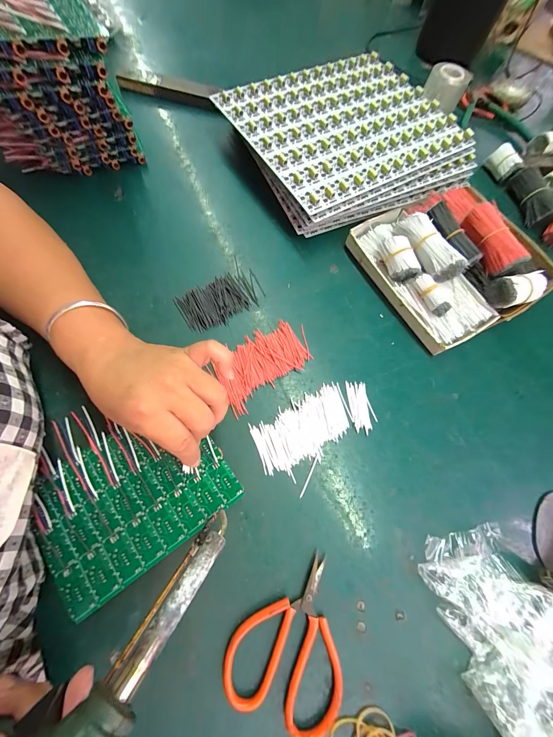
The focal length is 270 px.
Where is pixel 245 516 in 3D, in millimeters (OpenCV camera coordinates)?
(-29, 137, 243)

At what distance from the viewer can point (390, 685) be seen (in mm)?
212

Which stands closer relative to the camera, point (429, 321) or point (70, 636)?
point (70, 636)

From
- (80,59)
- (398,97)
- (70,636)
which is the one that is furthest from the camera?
(398,97)

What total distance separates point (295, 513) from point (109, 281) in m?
0.325

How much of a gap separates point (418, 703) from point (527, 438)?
0.255m

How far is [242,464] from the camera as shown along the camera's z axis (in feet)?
0.847

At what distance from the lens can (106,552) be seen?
21.1cm

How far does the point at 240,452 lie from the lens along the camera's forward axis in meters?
0.261

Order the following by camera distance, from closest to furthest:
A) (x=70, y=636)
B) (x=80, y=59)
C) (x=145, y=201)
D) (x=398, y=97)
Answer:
1. (x=70, y=636)
2. (x=80, y=59)
3. (x=145, y=201)
4. (x=398, y=97)

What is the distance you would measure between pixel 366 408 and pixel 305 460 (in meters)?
0.086

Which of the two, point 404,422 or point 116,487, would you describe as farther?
point 404,422

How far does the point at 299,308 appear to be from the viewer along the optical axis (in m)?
0.324

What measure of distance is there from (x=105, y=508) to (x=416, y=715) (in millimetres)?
297

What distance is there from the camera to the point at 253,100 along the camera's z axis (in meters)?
0.377

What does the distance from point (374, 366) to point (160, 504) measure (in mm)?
252

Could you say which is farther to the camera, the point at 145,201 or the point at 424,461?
the point at 145,201

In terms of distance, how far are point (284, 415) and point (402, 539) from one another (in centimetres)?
15.5

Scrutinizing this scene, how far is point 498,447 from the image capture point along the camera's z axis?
28.2cm

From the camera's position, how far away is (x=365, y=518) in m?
0.252

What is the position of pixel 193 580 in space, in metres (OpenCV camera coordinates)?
(-0.053, 0.134, 0.166)

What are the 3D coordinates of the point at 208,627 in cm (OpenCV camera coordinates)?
(-5.5, 21.0, 21.2)

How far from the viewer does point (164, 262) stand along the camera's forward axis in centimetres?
33.1
